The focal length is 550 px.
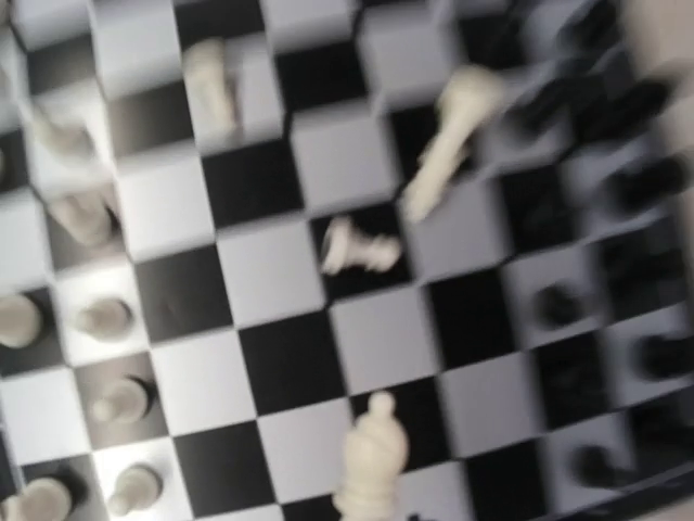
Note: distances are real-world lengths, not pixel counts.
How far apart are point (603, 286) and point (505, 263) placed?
1.54 inches

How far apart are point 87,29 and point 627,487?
273mm

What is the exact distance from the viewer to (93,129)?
19.3 cm

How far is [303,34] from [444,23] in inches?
2.10

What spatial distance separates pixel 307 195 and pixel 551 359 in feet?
0.346

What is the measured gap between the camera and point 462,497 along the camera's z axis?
0.187 metres

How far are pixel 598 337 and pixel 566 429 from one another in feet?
0.118

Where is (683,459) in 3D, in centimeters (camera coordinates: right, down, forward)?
(13.4, 7.8, 19.0)

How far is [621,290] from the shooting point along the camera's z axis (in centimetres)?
19.2

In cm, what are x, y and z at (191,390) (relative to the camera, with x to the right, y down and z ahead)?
(-5.3, 4.5, 18.8)

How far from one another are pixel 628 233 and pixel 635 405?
0.213 feet

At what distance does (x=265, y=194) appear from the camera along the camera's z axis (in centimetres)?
19.3

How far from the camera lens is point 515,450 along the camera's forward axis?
18.9 centimetres

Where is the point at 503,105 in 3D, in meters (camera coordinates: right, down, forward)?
(0.060, -0.057, 0.196)

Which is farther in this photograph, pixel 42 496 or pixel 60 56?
pixel 60 56

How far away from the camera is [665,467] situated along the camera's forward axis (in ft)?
0.622

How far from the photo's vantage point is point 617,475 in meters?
0.168

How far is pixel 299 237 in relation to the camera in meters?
0.192

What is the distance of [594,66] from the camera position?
0.650 ft
